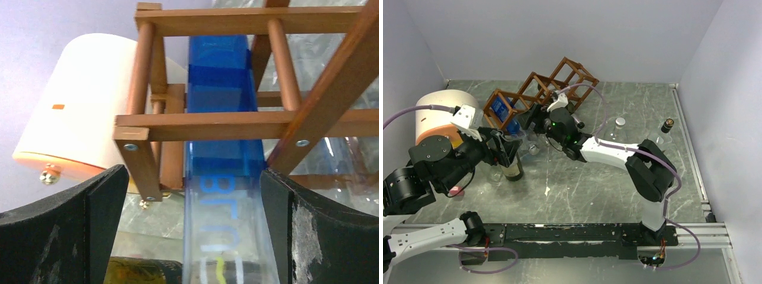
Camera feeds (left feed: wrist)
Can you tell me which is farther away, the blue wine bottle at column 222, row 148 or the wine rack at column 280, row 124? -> the blue wine bottle
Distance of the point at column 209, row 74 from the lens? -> 23.6 centimeters
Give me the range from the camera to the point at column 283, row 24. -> 20.2 centimeters
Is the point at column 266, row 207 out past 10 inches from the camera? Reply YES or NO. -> NO
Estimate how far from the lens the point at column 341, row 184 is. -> 19.5 centimeters
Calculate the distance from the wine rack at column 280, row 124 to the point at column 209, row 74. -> 10.7 centimeters
